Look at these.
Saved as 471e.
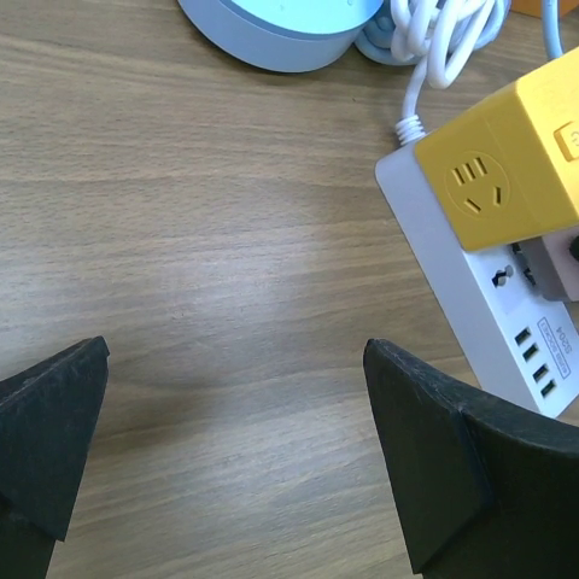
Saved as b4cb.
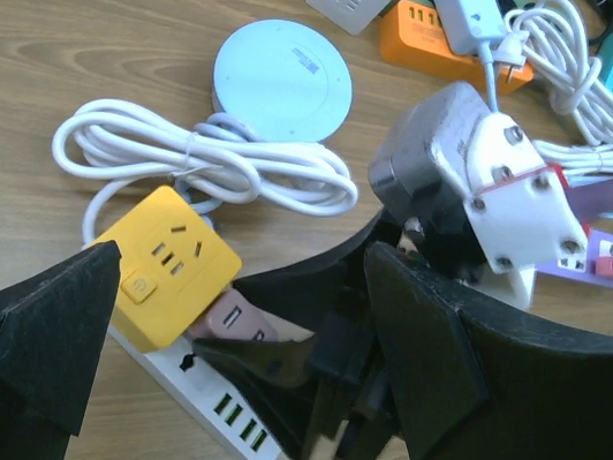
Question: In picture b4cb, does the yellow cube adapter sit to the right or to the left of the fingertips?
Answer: left

